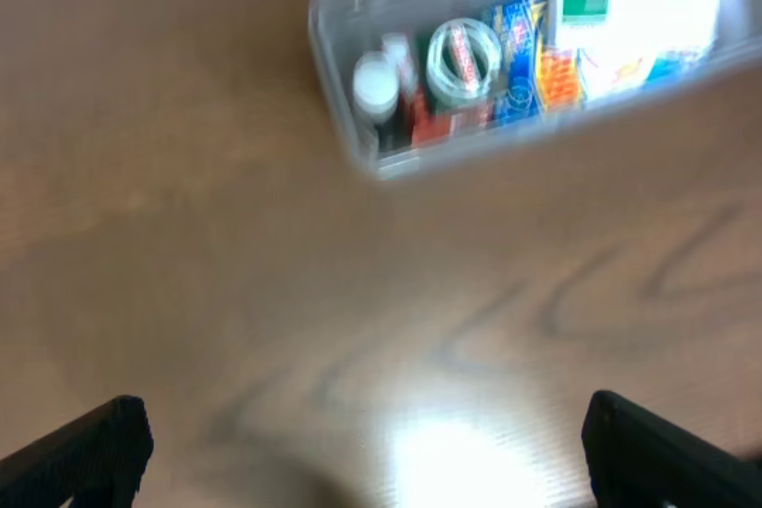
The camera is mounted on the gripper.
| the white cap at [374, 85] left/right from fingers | right: 1.3 centimetres |
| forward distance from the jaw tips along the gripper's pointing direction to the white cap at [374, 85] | 24.8 centimetres |
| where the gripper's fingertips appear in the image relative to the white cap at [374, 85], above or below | below |
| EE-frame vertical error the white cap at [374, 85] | up: 4.0 centimetres |
